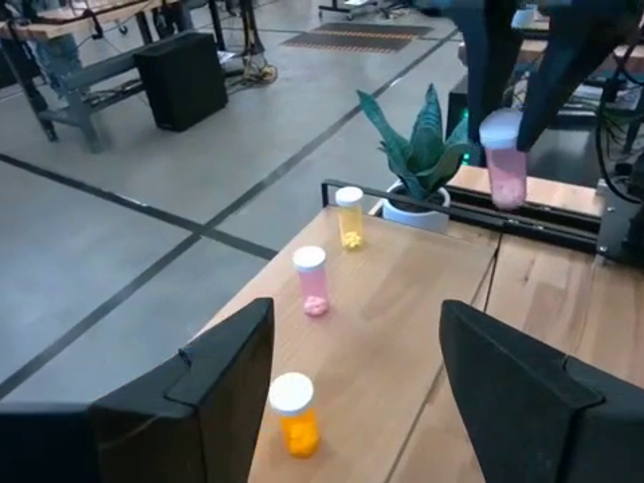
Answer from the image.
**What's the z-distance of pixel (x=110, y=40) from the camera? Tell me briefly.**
Pixel (x=110, y=40) is at a depth of 387.0 cm.

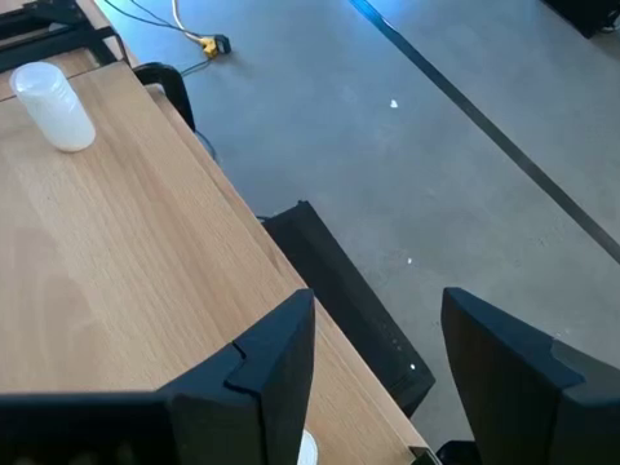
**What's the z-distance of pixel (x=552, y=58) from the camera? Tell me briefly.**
Pixel (x=552, y=58) is at a depth of 200.7 cm.

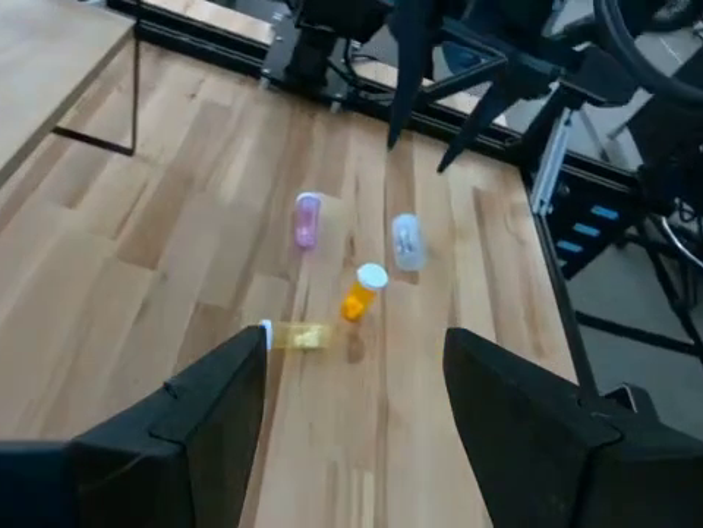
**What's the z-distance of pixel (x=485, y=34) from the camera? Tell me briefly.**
Pixel (x=485, y=34) is at a depth of 28.4 cm.

